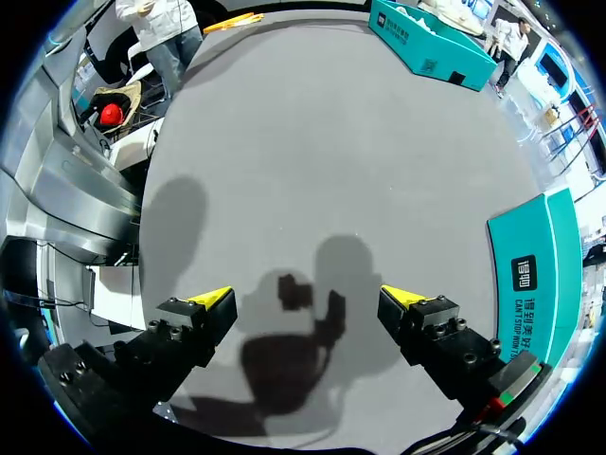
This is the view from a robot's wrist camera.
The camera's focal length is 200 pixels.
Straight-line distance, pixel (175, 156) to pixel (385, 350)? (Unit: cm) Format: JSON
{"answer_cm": 46.2}
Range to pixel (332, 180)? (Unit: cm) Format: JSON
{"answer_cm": 27.9}
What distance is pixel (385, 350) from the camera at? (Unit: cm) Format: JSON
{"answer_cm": 21.2}
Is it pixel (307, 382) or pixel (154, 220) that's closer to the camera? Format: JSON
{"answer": "pixel (307, 382)"}
